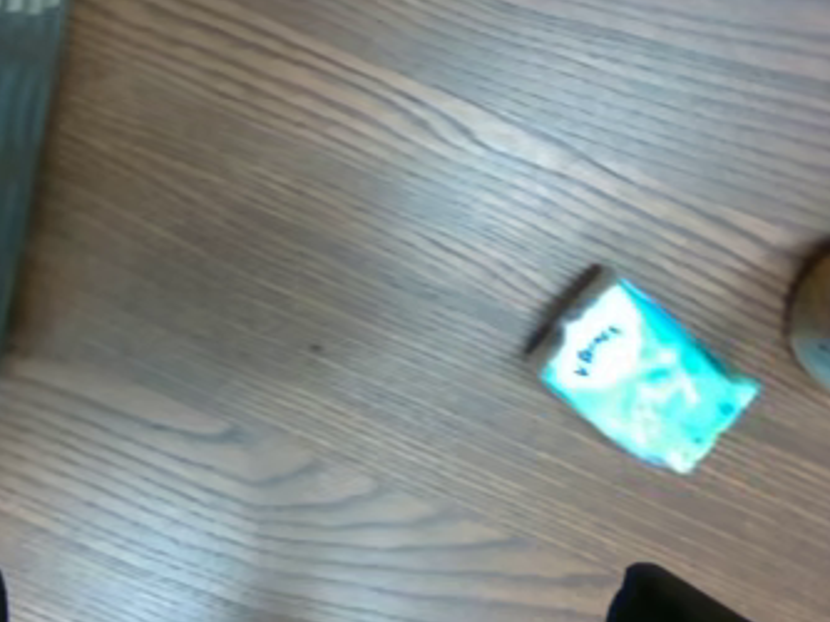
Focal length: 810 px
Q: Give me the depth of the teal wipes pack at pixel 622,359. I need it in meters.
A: 0.313 m
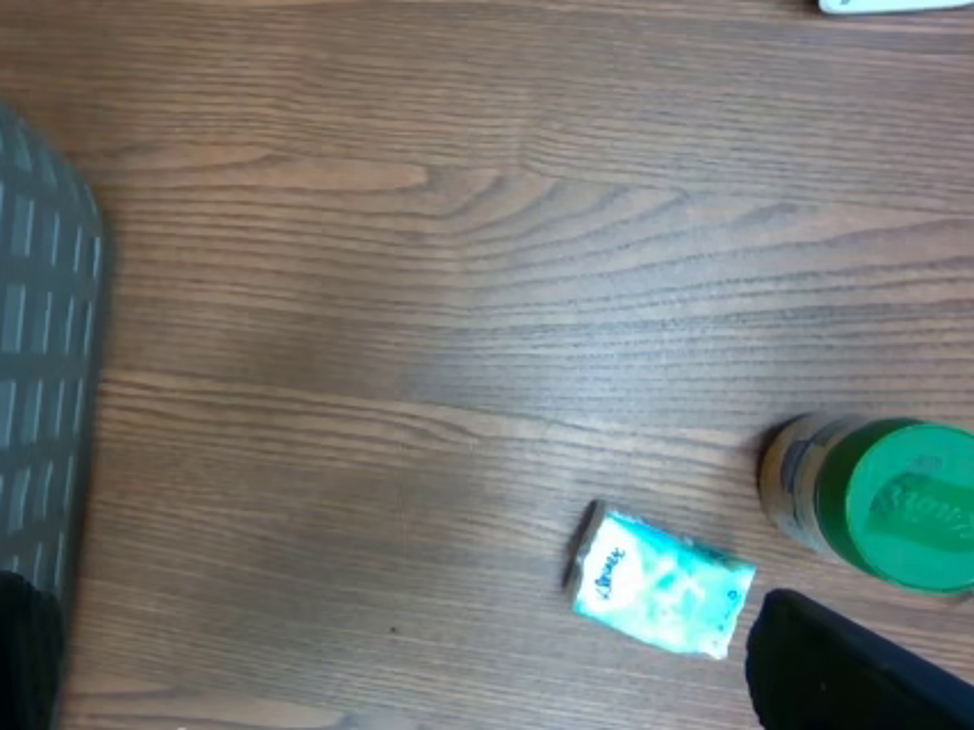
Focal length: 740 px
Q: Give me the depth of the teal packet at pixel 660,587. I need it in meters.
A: 0.343 m
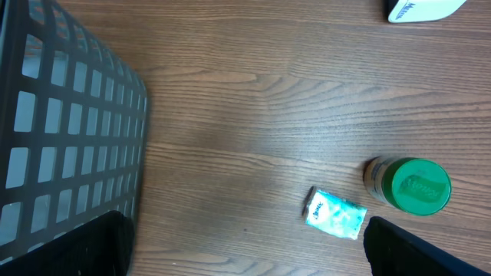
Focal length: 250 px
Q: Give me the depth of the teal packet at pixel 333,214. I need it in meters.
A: 0.343 m
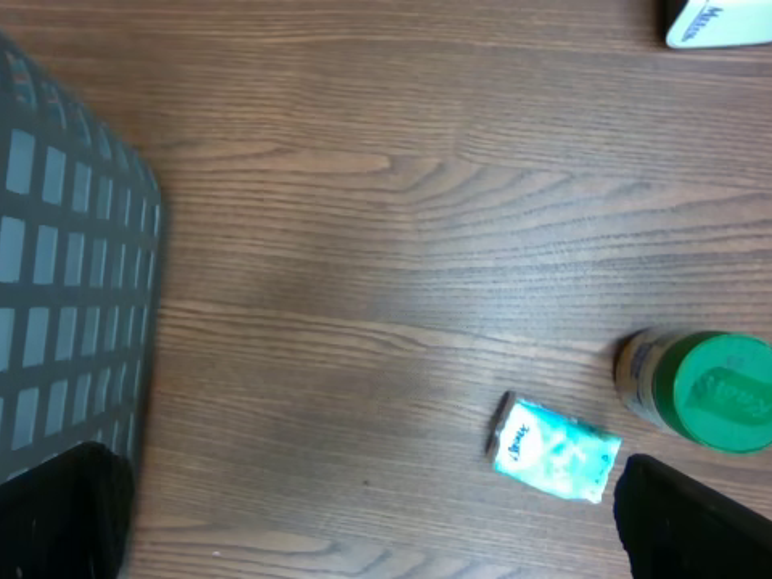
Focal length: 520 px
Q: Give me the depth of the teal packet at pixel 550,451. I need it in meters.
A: 0.343 m
